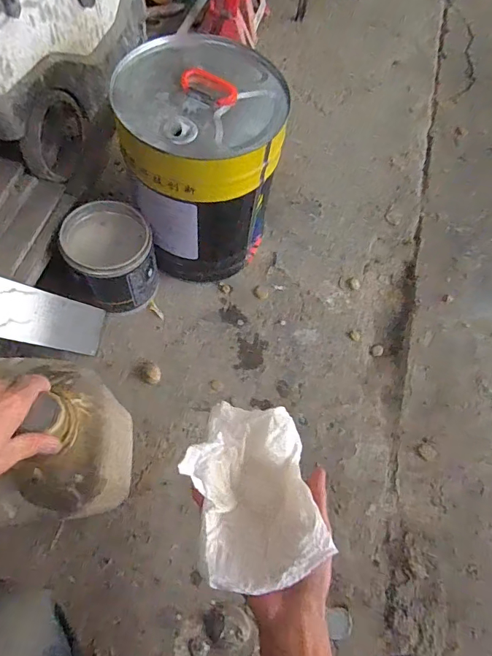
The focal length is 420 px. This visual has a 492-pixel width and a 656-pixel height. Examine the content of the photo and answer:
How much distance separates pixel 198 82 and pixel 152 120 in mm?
105

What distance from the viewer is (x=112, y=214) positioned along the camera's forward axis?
2.475ft

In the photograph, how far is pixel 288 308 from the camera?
0.870 meters

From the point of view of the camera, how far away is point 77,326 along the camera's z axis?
0.763 m

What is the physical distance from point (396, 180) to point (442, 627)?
0.937 metres

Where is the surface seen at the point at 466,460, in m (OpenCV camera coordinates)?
(0.408, 0.245, 0.776)

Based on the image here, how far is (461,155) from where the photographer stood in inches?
44.02

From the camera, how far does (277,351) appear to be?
828mm

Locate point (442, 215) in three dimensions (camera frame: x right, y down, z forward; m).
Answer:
(0.479, -0.273, 1.020)

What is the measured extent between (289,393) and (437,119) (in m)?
0.906

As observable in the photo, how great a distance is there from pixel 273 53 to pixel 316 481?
49.37 inches

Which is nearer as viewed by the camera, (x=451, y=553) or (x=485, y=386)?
(x=451, y=553)

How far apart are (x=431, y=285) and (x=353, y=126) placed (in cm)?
49.6

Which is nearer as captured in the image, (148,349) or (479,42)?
(148,349)

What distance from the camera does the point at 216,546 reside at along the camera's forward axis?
0.376 m

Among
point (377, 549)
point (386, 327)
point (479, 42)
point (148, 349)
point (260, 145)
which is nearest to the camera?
point (260, 145)

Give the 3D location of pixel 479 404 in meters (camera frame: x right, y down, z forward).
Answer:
(0.465, 0.152, 0.833)

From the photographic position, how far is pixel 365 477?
2.445 ft

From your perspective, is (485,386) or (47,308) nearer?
(47,308)

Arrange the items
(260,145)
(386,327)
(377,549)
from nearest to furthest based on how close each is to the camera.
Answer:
1. (260,145)
2. (377,549)
3. (386,327)

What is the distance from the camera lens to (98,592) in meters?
0.634

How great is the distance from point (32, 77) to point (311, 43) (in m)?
0.936

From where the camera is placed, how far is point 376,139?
109.9 centimetres
